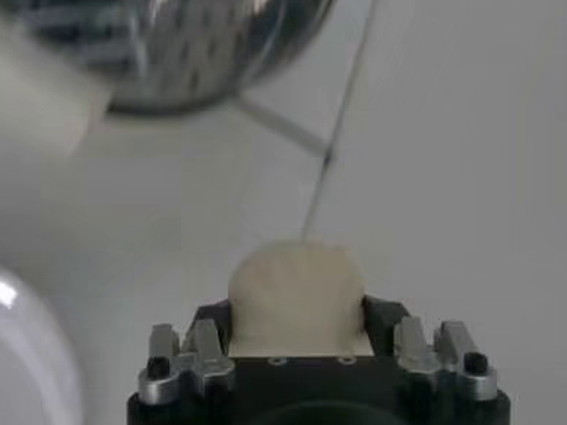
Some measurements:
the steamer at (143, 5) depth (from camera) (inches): 13.4
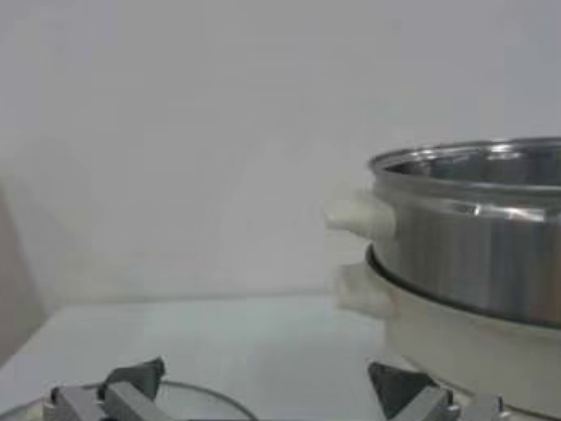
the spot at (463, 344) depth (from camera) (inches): 12.4
